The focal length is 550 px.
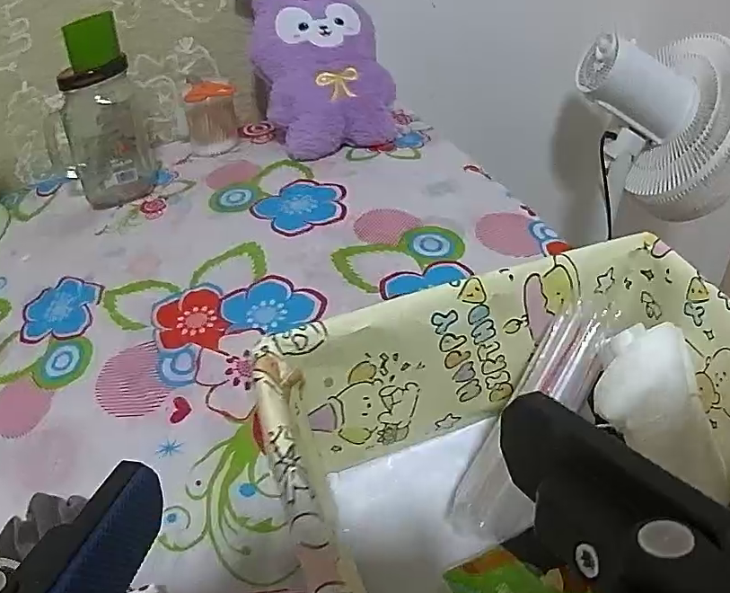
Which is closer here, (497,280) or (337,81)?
(497,280)

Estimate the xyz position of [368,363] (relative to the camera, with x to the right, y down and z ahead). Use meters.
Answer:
(0.001, 0.026, 0.216)

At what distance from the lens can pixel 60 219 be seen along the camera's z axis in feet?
1.642

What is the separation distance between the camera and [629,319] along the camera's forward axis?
0.256m

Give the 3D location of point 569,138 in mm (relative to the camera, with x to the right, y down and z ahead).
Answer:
(333, -260, 836)

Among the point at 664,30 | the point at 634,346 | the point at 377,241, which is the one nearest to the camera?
the point at 634,346

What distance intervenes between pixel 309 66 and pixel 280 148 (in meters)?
0.097

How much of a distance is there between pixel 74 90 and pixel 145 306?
23.0 cm

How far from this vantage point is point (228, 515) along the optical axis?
0.816 feet

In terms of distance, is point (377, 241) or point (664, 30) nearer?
point (377, 241)

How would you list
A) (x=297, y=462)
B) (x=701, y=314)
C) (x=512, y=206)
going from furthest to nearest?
1. (x=512, y=206)
2. (x=701, y=314)
3. (x=297, y=462)

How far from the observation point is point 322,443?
23.3 cm

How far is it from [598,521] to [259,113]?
66.0cm

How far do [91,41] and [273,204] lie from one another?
0.762 feet

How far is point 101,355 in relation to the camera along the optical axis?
0.342m

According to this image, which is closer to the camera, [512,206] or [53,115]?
[512,206]

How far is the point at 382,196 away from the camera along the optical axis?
47.9cm

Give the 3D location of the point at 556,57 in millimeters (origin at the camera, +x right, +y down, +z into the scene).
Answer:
(282, -359, 736)

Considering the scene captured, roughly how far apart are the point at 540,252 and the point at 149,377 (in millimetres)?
289

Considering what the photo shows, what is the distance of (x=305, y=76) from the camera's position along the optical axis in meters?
0.519

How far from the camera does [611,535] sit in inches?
2.33

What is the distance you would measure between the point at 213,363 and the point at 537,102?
659 millimetres

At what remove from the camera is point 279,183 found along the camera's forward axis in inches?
20.06
